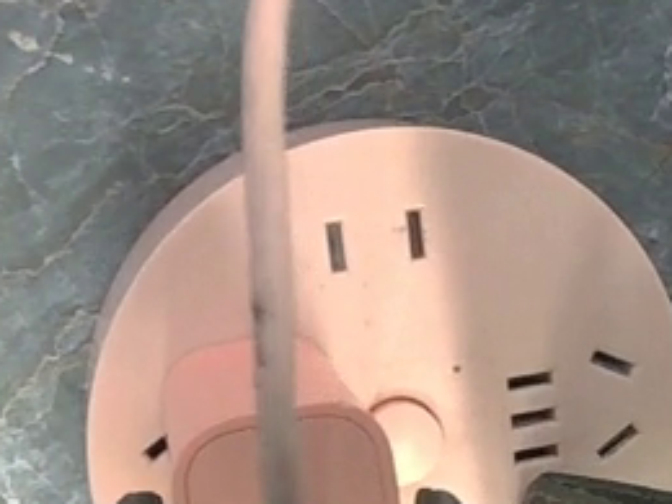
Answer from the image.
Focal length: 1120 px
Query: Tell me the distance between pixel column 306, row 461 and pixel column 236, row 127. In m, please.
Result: Around 0.081 m
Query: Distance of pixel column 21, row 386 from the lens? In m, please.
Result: Around 0.196 m
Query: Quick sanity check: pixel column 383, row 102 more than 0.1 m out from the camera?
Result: Yes
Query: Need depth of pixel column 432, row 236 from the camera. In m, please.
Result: Around 0.176 m
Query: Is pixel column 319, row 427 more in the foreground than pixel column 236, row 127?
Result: Yes
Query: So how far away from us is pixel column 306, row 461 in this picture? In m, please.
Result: Around 0.133 m
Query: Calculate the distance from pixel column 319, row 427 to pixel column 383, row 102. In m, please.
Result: Around 0.084 m
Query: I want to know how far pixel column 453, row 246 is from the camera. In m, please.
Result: Around 0.177 m
